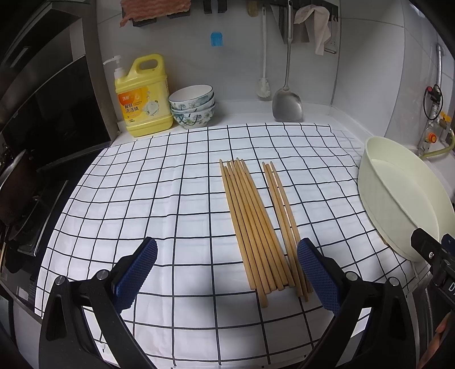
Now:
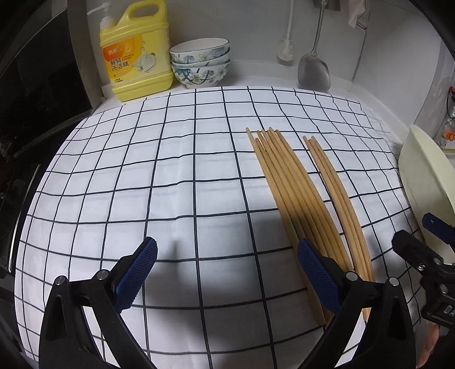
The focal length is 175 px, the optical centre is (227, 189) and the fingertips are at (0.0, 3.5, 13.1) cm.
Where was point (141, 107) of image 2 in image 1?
[149, 143]
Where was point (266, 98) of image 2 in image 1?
[240, 134]
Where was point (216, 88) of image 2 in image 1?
[203, 129]
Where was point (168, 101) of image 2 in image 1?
[168, 140]
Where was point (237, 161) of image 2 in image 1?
[209, 183]
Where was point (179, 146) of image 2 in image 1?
[173, 173]
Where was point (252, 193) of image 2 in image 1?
[215, 202]
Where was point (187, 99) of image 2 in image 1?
[182, 138]
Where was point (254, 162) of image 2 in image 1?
[220, 183]
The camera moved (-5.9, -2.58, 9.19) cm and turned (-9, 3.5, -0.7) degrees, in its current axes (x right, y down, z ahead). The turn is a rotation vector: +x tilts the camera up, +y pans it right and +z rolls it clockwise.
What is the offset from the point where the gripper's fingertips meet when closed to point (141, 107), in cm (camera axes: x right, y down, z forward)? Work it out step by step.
In image 1: (149, 143)
Lens distortion: too large to triangulate
Depth by eye ≈ 25.0 cm
Right of the camera ≈ -14.8 cm
Down from the camera ≈ -14.3 cm
Offset = (right, down, depth) - fingertips = (-14.8, -14.3, 25.0) - (0.0, 3.5, 13.1) = (-14.8, -17.8, 11.9) cm
Between the fingers? no
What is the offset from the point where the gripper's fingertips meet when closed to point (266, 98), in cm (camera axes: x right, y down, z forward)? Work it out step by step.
In image 1: (240, 134)
Lens distortion: too large to triangulate
Depth by eye ≈ 26.9 cm
Right of the camera ≈ 6.8 cm
Down from the camera ≈ -15.8 cm
Offset = (right, down, depth) - fingertips = (6.8, -15.8, 26.9) - (0.0, 3.5, 13.1) = (6.8, -19.3, 13.8) cm
Between the fingers? no
